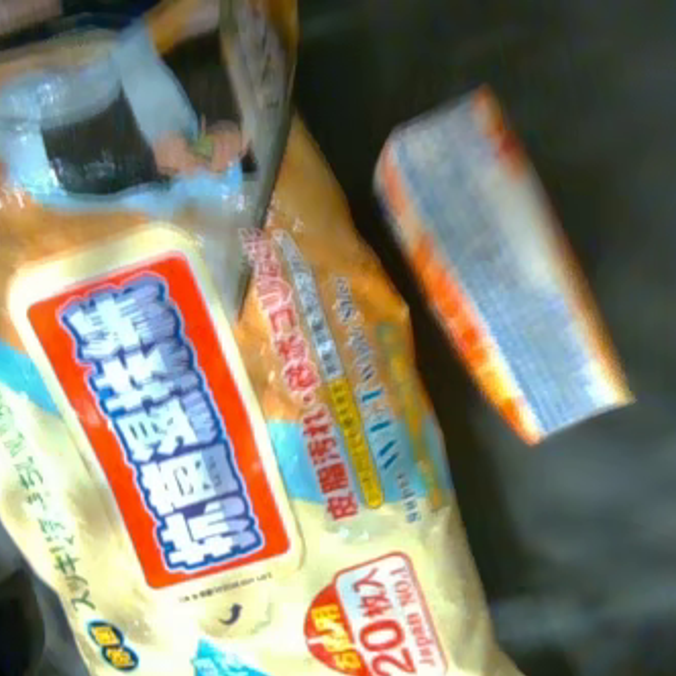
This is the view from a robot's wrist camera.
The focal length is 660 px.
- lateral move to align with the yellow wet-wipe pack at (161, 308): left: 50 millimetres
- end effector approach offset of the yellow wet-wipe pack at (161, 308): 80 millimetres
